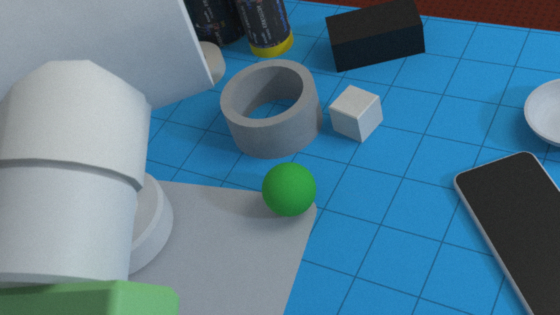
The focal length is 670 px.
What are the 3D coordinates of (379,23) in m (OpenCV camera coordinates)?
(0.106, -0.144, 0.718)

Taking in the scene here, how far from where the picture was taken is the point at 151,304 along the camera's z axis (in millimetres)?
232

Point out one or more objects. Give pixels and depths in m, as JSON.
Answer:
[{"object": "ball", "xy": [289, 189], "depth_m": 0.590}, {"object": "block", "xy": [375, 34], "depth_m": 0.707}, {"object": "cube", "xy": [355, 113], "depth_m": 0.644}]

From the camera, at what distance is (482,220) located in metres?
0.566

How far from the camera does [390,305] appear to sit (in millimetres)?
543

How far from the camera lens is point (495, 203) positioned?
0.574 meters

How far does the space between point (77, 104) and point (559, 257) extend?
41.1 centimetres

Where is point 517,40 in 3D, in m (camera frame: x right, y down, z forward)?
(0.251, -0.123, 0.710)

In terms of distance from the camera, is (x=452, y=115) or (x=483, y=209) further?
(x=452, y=115)

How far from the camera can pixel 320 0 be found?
2.297 metres

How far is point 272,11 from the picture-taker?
74.2cm

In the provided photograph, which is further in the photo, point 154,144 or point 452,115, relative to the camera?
point 154,144

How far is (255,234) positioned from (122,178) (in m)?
0.348

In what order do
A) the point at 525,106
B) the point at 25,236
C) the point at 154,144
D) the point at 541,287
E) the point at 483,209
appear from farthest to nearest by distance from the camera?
the point at 154,144 > the point at 525,106 > the point at 483,209 > the point at 541,287 > the point at 25,236

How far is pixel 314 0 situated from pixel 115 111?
2.105 meters

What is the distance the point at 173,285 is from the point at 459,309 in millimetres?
250

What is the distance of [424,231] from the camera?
1.910 feet

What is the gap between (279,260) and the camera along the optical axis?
59.6 centimetres
